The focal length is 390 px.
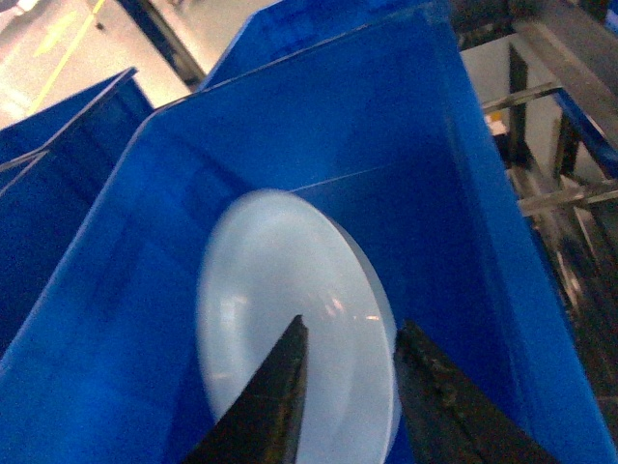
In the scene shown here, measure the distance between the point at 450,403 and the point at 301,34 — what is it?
2.725 ft

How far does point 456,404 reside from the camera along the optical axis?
69 mm

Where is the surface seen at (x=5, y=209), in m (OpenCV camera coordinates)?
(-0.432, -0.045, 0.532)

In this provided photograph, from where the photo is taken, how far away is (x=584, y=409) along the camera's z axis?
0.116 m

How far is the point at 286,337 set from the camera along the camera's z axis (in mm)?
86

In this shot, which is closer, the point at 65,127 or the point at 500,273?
the point at 500,273

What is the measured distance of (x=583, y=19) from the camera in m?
0.542

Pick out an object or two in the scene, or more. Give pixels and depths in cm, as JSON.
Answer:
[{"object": "tray", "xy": [262, 309], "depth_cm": 28.3}]

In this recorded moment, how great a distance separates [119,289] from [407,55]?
33.0cm

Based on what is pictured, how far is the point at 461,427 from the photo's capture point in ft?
0.212

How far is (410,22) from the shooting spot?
0.324 metres

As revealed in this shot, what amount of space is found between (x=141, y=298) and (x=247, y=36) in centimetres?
57.8

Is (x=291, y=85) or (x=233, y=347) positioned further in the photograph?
(x=291, y=85)

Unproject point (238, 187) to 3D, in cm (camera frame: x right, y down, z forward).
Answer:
(-9.7, -6.8, 48.3)

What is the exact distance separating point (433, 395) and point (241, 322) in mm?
236

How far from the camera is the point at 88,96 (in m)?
0.842

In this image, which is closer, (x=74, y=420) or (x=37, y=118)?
(x=74, y=420)

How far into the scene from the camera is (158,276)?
38.3 centimetres
